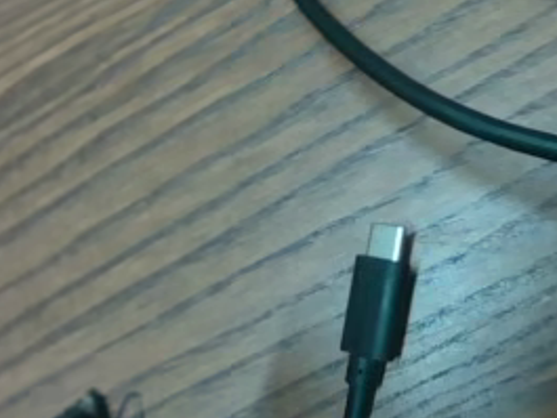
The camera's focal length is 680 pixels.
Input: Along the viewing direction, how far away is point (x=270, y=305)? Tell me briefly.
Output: 15.7 cm, roughly.
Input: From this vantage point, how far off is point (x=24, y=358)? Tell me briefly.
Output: 17.6 cm or so.
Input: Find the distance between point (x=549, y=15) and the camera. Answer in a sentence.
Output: I'd estimate 14.8 cm.
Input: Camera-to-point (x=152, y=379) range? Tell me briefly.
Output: Approximately 16.3 cm.
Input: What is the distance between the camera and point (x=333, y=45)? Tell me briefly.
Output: 15.3 cm from the camera.
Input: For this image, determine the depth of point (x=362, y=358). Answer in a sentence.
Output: The depth is 14.2 cm.
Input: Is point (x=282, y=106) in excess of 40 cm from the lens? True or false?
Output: False
